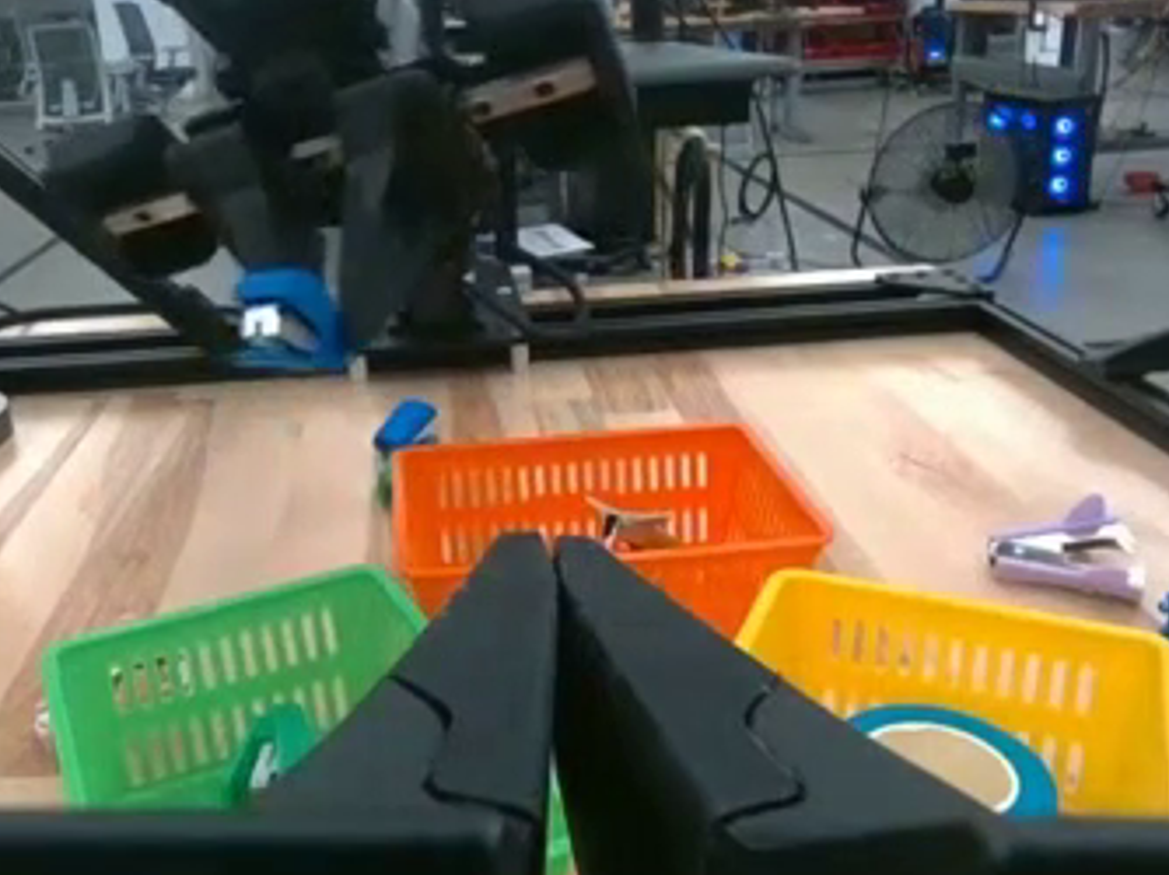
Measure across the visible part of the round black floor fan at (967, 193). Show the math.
Actual size ≈ 46.6 cm
Edges: (877, 160), (1018, 213)
Size in the image = √((1018 - 877)² + (213 - 160)²) = 151 px
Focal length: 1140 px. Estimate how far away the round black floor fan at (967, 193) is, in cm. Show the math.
Depth = focal length · actual size / size in the image = 1140 · 46.6 / 151 = 351.8 cm
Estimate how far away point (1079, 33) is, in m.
3.600
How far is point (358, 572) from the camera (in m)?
0.384
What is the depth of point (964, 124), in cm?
339.6
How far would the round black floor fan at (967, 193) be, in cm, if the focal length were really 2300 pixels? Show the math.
Depth = focal length · actual size / size in the image = 2300 · 46.6 / 151 = 709.8 cm
